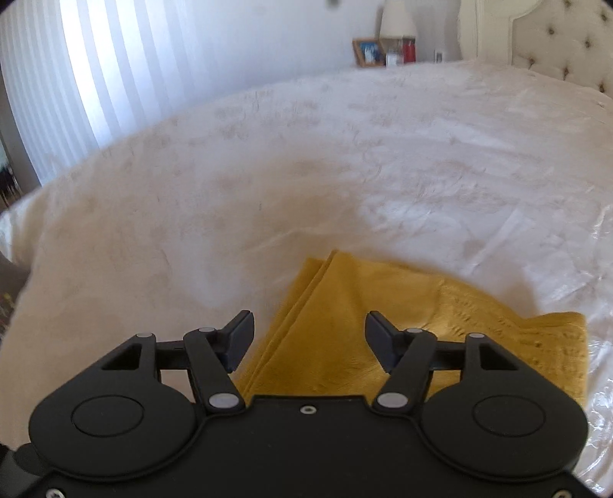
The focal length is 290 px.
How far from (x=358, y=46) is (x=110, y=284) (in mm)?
1545

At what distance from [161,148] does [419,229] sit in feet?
1.46

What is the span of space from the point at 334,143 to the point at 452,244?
22.3 centimetres

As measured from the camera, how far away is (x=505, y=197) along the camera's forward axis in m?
0.25

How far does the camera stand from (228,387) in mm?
63

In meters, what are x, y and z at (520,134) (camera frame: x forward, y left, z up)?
(0.373, -0.372, 0.216)

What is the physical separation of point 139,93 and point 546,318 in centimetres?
138.3

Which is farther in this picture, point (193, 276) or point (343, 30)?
point (343, 30)

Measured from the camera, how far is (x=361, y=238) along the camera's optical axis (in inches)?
9.13

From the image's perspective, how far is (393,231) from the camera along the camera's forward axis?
0.765 ft

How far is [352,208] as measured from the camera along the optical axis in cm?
26.1

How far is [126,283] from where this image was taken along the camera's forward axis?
0.23m

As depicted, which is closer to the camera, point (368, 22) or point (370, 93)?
point (370, 93)

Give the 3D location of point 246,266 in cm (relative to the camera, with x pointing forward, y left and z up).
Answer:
(22.8, 5.3, -0.8)

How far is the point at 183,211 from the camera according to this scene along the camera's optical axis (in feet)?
0.97

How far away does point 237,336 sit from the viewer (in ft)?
0.38

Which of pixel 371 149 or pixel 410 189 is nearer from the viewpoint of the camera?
pixel 410 189

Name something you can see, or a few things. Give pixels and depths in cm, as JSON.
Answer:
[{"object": "garment", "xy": [345, 330], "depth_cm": 16.8}]
